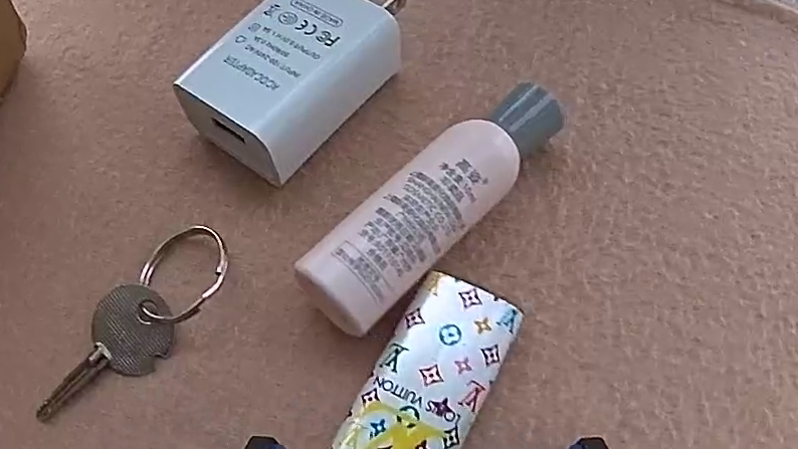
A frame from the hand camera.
Query: Point to the patterned lighter, then give the depth in centimeters. Answer can't see it if you can't see it.
Result: (x=412, y=388), 11.6 centimeters
Query: What's the depth to the white charger? Give it in centimeters. Answer can't see it if you can't see it.
Result: 13.2 centimeters
Query: Point to a small pink bottle. Answer can't see it if you can't see it.
Result: (x=422, y=217)
